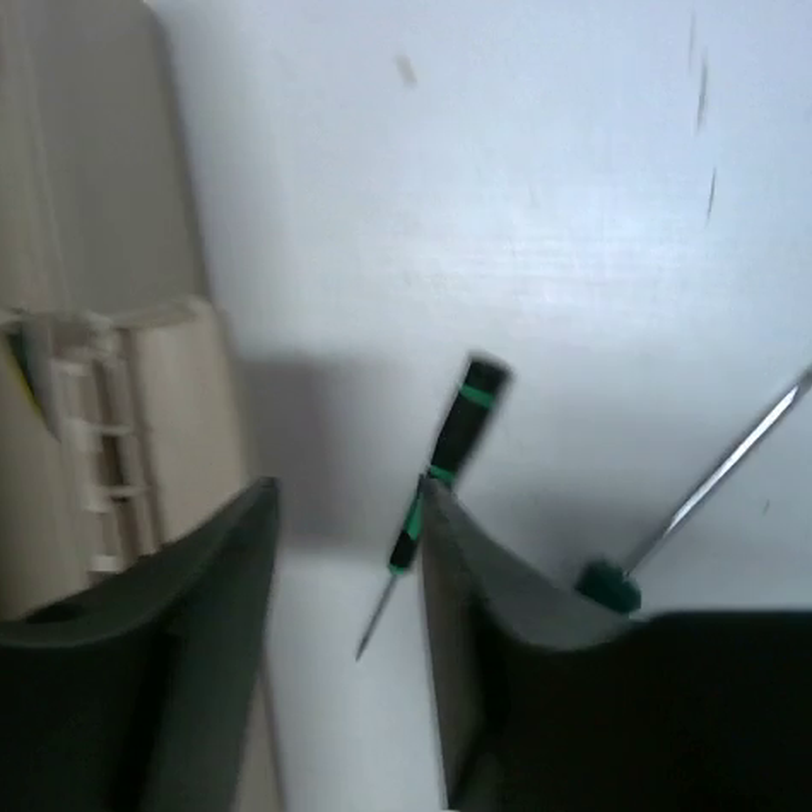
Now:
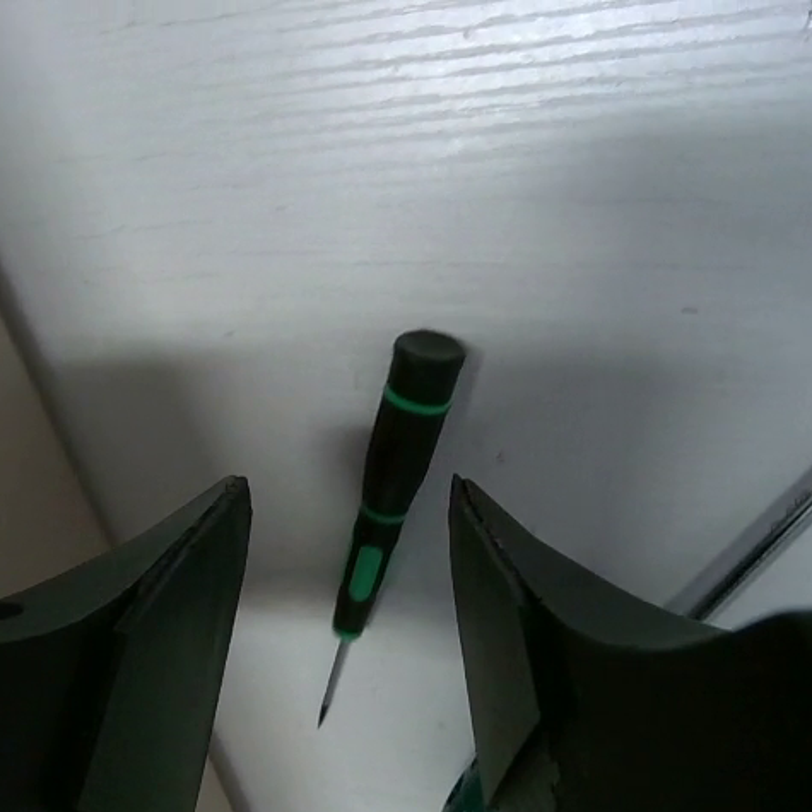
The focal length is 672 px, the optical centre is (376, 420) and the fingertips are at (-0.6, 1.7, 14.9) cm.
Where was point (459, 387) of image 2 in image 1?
[506, 392]
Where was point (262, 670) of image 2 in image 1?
[321, 608]
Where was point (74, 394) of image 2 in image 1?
[244, 380]
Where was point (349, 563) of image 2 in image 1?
[411, 508]
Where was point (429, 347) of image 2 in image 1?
[491, 360]
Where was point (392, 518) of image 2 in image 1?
[444, 472]
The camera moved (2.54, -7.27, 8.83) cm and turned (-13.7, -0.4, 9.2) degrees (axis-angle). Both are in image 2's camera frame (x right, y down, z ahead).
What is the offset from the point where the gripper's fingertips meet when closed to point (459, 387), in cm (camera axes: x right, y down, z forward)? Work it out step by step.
Match in image 1: (506, 392)
Lens distortion: small
Without the rotation = (506, 392) rotated by (13.7, 0.4, -9.2) degrees = (497, 205)
Parallax in y = 205 - 387 = -182 px
Pixels from centre = 205 - 420 = -215 px
Depth = (focal length · move down - pixels from centre · move ahead) / parallax = (672 · (-7.27) - (-215) · 8.83) / (-182) = (-4885.44 - (-1898.45)) / (-182) = -2986.99 / (-182) = 16.4 cm
Right of the camera = (x - centre x) · depth / focal length = (459 - 376) · 16.4 / 672 = 2.0 cm
Down from the camera = (y - centre y) · depth / focal length = (387 - 420) · 16.4 / 672 = -0.8 cm
From the fingertips = (right, down, depth) - fingertips = (2.0, -0.8, 16.4) - (-0.6, 1.7, 14.9) = (2.6, -2.5, 1.5) cm
Between the fingers? no
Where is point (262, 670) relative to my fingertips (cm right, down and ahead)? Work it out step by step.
Match in image 1: (321, 608)
Lens distortion: small
Without the rotation = (321, 608) rotated by (13.7, 0.4, -9.2) degrees = (345, 449)
Parallax in y = 449 - 670 = -221 px
Pixels from centre = 449 - 420 = 29 px
Depth = (focal length · move down - pixels from centre · move ahead) / parallax = (672 · (-7.27) - 29 · 8.83) / (-221) = (-4885.44 - 256.07) / (-221) = -5141.51 / (-221) = 23.3 cm
Right of the camera = (x - centre x) · depth / focal length = (262 - 376) · 23.3 / 672 = -4.0 cm
Down from the camera = (y - centre y) · depth / focal length = (670 - 420) · 23.3 / 672 = 8.7 cm
From the fingertips = (right, down, depth) - fingertips = (-4.0, 8.7, 23.3) - (-0.6, 1.7, 14.9) = (-3.4, 7.0, 8.4) cm
Between the fingers? no
